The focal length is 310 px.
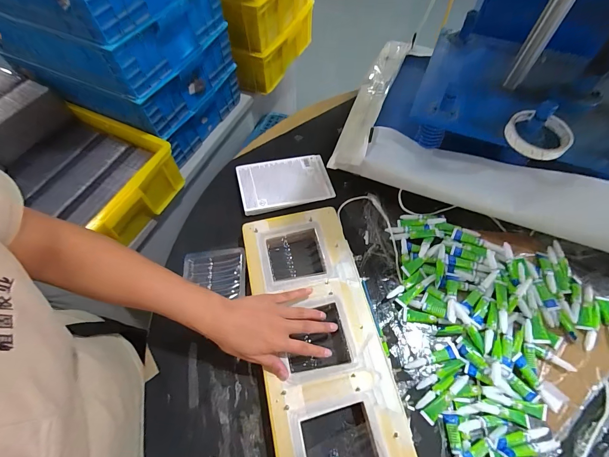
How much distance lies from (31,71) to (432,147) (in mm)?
1001

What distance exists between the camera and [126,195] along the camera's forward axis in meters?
0.713

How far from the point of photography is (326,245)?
0.523 metres

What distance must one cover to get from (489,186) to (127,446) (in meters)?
0.629

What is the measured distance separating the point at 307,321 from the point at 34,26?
79.7 cm

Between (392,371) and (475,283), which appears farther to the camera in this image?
(475,283)

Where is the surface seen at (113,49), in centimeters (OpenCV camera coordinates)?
(-36.7, -34.4, 60.4)

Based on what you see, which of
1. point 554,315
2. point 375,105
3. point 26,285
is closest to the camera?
point 26,285

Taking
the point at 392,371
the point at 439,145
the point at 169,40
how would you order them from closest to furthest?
the point at 392,371 → the point at 439,145 → the point at 169,40

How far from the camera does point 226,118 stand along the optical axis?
1.019 meters

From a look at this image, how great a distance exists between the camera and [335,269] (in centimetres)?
50.4

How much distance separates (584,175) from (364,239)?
0.345 meters

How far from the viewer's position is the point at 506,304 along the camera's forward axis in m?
0.471

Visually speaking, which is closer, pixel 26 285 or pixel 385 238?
pixel 26 285

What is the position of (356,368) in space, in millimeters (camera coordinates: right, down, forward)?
(71, 191, 431)

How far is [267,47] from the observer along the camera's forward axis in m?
0.956

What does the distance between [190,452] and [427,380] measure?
0.338m

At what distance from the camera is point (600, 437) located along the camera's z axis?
0.418 meters

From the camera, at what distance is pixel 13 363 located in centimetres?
22.2

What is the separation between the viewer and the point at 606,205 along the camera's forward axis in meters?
0.472

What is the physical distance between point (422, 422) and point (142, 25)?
84.9 centimetres

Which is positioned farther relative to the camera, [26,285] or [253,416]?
[253,416]

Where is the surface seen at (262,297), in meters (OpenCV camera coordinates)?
(-0.059, 0.097, 0.444)
